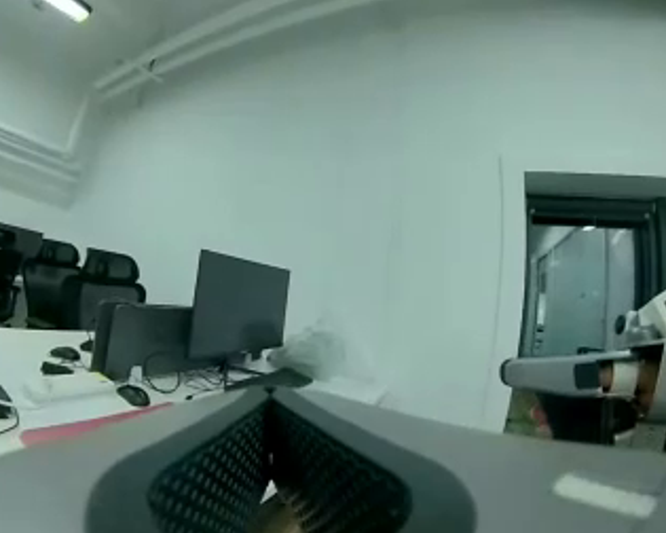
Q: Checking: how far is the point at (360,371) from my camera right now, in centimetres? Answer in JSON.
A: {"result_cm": 155.2}
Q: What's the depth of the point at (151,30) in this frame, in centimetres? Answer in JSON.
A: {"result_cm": 221.8}
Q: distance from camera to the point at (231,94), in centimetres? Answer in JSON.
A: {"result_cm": 221.8}
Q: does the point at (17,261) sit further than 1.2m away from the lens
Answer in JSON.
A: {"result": true}
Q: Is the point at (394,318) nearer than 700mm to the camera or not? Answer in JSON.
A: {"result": false}
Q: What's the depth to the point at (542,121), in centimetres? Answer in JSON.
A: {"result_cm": 138.9}
